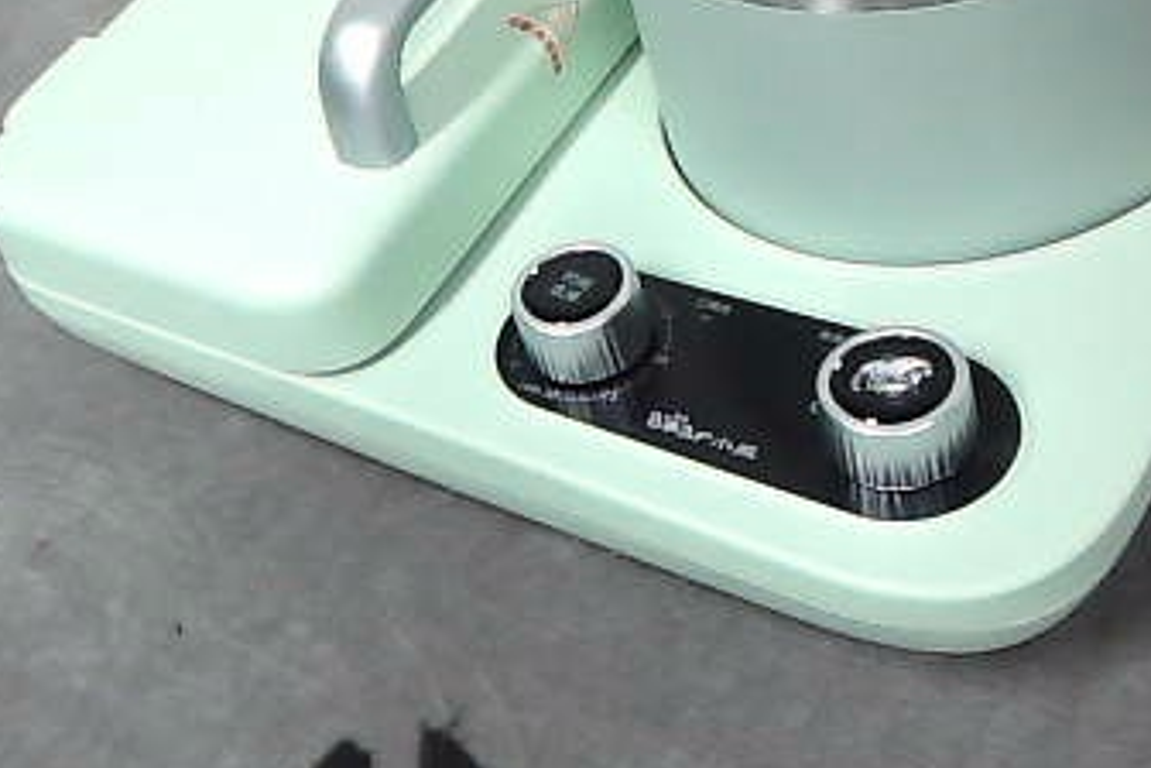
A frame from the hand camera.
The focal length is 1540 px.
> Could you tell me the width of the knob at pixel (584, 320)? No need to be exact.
33 millimeters
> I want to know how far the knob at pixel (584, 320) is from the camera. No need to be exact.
385 millimeters
